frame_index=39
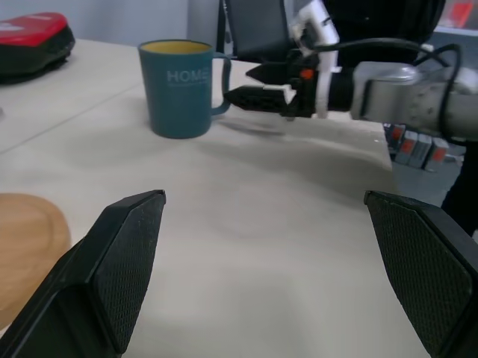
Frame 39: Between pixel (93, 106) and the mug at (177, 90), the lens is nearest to the mug at (177, 90).
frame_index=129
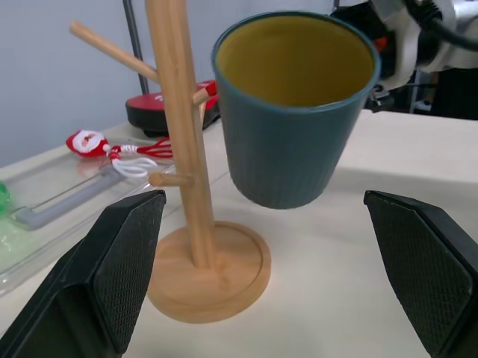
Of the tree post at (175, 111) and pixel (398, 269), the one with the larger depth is the tree post at (175, 111).
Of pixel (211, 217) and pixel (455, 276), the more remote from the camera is pixel (211, 217).
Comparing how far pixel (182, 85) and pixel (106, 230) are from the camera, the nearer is pixel (106, 230).
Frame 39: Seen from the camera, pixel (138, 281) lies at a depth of 8 cm.
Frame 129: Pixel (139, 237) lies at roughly 8 cm from the camera.
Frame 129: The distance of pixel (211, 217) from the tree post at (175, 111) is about 11 cm.
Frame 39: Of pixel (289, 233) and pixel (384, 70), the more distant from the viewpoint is pixel (384, 70).
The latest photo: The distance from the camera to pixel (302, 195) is 20 cm.
